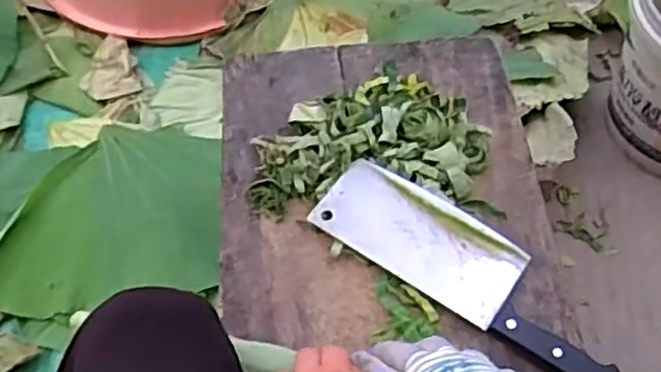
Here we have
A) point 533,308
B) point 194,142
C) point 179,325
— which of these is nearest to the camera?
point 179,325

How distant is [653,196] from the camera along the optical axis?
100.5cm

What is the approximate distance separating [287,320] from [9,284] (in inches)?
20.25

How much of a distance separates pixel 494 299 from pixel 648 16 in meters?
0.511

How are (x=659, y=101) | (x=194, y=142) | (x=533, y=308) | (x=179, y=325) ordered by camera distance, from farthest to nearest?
1. (x=194, y=142)
2. (x=659, y=101)
3. (x=533, y=308)
4. (x=179, y=325)

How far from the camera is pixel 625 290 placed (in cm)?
94.5

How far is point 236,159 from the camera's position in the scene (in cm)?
69.3

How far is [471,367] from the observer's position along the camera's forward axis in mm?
486

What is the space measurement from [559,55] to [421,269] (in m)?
0.588

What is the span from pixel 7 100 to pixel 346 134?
0.696 meters

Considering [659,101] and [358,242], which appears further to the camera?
[659,101]

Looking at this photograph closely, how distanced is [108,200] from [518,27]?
0.639 m

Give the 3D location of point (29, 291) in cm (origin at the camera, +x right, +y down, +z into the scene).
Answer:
(-37.8, 13.5, 95.6)

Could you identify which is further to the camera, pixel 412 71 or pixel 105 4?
pixel 105 4

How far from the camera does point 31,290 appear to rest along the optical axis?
0.956 metres

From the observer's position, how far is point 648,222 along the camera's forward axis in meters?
0.998

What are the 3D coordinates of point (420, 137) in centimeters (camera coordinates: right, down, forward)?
(8.3, -4.4, 66.3)

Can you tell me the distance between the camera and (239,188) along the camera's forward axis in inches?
26.43

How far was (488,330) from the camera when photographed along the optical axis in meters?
0.569

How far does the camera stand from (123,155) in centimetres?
105.0

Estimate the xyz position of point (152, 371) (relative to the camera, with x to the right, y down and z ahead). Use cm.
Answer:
(-11.2, 11.8, 47.2)

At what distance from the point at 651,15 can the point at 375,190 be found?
49.1cm
